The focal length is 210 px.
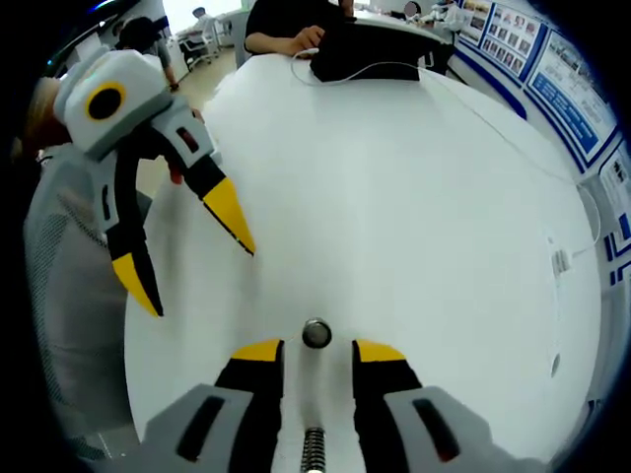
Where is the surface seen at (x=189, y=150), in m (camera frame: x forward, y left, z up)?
(0.103, 0.081, 0.059)

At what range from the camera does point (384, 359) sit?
79 millimetres

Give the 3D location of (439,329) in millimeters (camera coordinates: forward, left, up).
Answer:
(147, -103, -75)

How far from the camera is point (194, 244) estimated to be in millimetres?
171

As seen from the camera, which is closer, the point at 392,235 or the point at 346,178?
the point at 392,235

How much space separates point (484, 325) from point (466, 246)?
84 mm

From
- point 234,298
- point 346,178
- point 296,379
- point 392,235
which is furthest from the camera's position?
point 346,178

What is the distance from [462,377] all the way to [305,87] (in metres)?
0.44

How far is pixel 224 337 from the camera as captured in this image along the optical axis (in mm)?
144

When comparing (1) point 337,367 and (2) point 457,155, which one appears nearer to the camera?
(1) point 337,367

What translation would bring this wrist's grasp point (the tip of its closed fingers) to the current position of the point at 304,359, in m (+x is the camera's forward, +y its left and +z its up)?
(0.015, 0.015, -0.026)

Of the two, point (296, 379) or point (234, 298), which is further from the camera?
point (234, 298)

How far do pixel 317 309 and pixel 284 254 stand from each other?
0.172ft

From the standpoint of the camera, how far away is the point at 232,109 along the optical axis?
25.0 centimetres

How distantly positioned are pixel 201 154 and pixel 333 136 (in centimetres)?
16.2

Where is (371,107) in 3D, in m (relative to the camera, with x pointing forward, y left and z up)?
(0.249, -0.075, 0.197)

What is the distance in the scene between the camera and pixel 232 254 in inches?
6.65

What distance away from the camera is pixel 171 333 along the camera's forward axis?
0.462 feet

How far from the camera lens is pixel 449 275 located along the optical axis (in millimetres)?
164

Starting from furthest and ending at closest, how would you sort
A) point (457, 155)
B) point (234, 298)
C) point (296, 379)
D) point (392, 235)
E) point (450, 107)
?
1. point (450, 107)
2. point (457, 155)
3. point (392, 235)
4. point (234, 298)
5. point (296, 379)

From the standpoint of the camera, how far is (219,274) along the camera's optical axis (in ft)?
0.53

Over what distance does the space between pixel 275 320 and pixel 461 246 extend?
18.7cm

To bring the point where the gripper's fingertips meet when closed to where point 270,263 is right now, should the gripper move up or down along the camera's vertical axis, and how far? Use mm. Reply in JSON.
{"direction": "up", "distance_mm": 45}

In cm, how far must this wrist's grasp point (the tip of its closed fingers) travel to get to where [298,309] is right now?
3.6

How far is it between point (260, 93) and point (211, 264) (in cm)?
28.4

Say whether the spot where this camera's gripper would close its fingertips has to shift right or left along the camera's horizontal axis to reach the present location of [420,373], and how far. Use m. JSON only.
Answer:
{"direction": "right", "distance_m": 0.081}

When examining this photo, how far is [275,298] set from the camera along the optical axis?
0.16m
